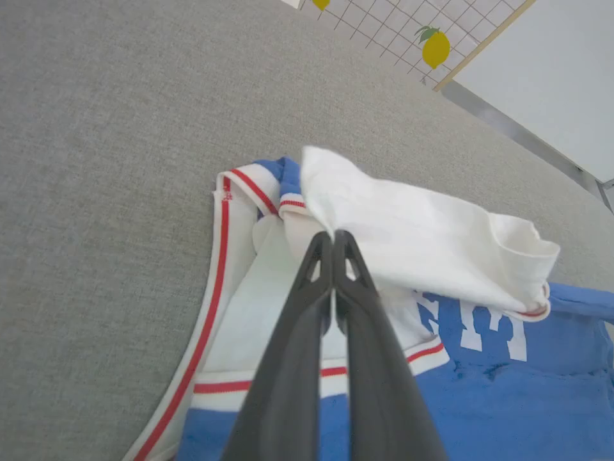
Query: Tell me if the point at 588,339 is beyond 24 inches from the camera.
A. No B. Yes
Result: A.
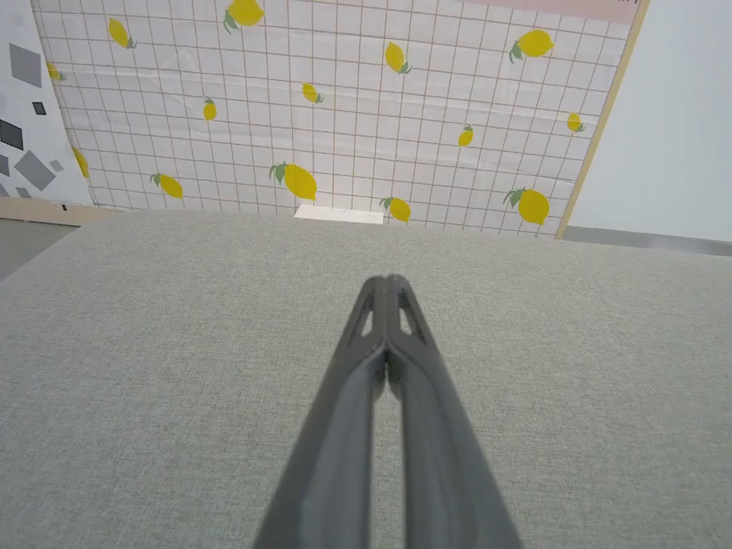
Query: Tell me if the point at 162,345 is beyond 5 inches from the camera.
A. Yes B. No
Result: A.
